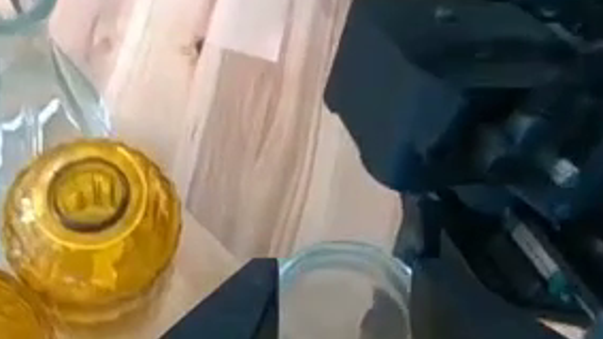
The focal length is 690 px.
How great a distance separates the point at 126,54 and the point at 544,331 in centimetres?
35.5

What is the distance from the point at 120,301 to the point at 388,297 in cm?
9.4

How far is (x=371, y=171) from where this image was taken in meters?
0.17

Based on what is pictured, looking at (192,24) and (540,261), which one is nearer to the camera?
(540,261)

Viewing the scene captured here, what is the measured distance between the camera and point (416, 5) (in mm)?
173

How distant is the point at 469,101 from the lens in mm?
148

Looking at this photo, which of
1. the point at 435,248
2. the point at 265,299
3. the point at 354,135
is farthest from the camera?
the point at 435,248

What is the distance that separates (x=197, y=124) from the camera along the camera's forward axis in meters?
0.39

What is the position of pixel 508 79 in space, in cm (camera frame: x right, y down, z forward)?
(4.5, -2.0, 15.2)

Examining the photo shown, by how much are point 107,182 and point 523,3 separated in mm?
135

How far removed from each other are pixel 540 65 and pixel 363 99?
4.2cm

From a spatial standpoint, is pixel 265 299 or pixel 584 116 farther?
pixel 584 116

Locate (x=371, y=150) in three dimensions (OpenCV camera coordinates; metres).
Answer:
(0.017, -0.005, 0.170)

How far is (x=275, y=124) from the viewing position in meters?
0.40

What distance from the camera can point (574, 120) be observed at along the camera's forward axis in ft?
0.54

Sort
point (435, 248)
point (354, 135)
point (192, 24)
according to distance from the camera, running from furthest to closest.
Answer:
point (192, 24), point (435, 248), point (354, 135)

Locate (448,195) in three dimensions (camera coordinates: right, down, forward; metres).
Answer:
(0.047, 0.008, 0.221)

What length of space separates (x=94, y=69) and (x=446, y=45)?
27.7 centimetres

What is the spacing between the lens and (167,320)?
0.981 feet

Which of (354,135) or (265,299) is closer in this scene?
(265,299)

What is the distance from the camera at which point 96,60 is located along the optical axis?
1.291 ft

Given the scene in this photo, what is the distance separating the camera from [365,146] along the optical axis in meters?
0.17

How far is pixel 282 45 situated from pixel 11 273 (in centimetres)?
24.2
